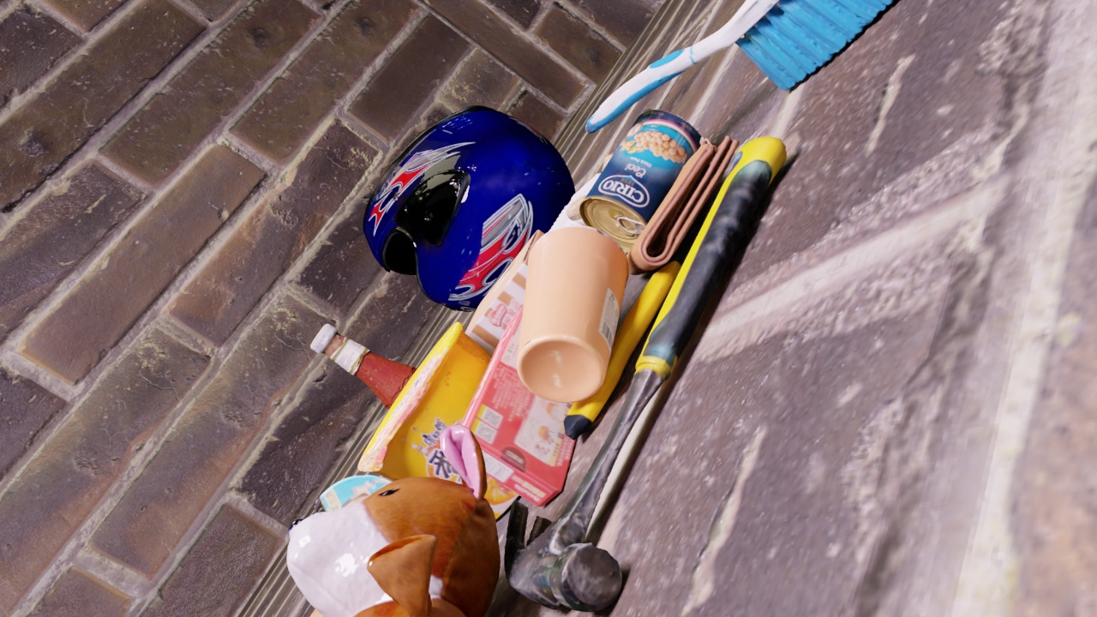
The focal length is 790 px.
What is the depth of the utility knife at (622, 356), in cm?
55.7
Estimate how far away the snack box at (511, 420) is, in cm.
56.9
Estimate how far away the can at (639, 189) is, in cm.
71.2
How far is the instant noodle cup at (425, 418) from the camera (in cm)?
62.3
